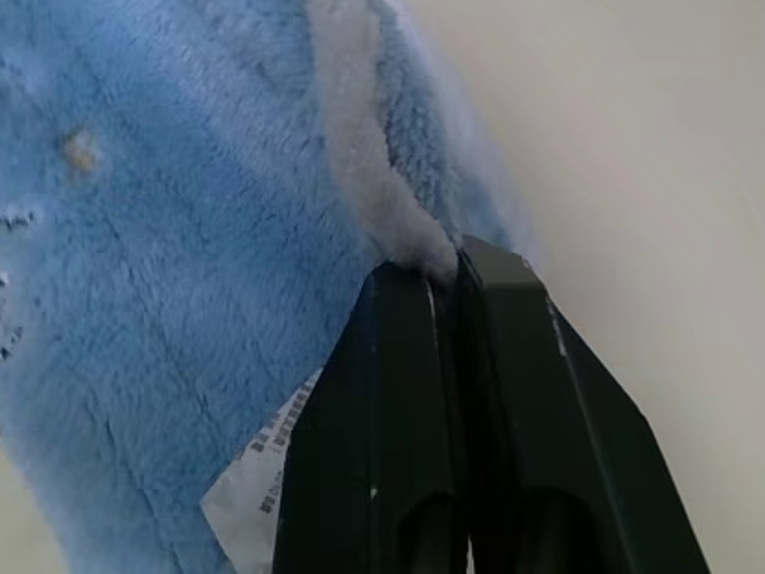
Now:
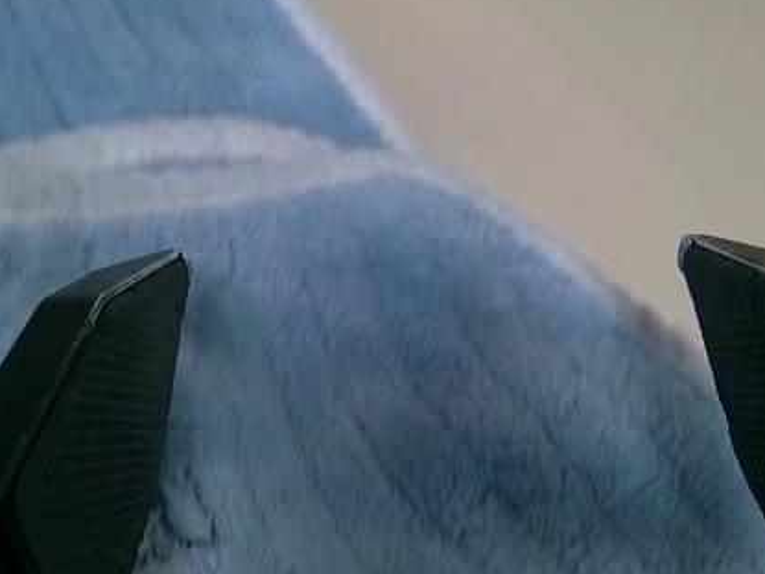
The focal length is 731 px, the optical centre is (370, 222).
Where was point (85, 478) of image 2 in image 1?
on the gripper
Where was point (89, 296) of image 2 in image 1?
on the gripper
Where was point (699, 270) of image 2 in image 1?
on the gripper
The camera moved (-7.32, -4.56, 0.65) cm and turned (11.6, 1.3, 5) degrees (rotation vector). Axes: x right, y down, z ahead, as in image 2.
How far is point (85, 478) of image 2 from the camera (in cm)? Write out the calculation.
Match in image 1: it moves with the camera, so can't triangulate
Estimated depth ≈ 6.8 cm
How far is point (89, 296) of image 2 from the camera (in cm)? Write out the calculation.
Match in image 1: it moves with the camera, so can't triangulate
Estimated depth ≈ 7.7 cm
